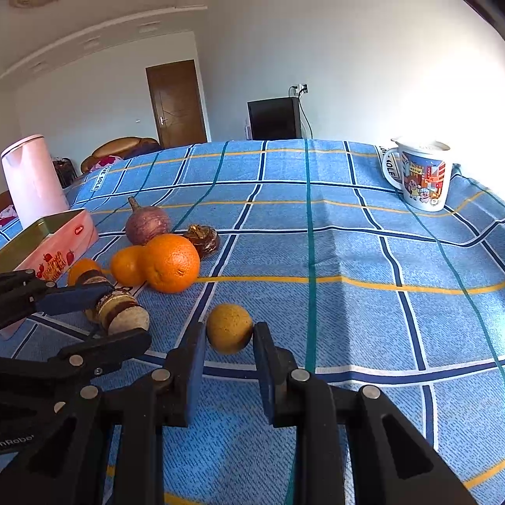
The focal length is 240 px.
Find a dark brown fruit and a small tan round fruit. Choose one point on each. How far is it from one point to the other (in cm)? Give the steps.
Dark brown fruit: pixel (203, 238), depth ≈ 21.7 cm
Small tan round fruit: pixel (229, 328), depth ≈ 11.4 cm
Offset across the image ≈ 6.1 cm
Depth offset = 21.7 - 11.4 = 10.3 cm
Distance = √(offset across the image² + depth offset²) = √(6.1² + 10.3²) = 12.0 cm
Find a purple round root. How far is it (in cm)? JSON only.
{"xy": [148, 225], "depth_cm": 22.6}
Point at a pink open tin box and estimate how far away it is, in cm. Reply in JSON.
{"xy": [58, 241], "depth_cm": 22.9}
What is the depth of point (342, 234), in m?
0.211
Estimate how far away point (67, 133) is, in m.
3.016
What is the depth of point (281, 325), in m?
0.145
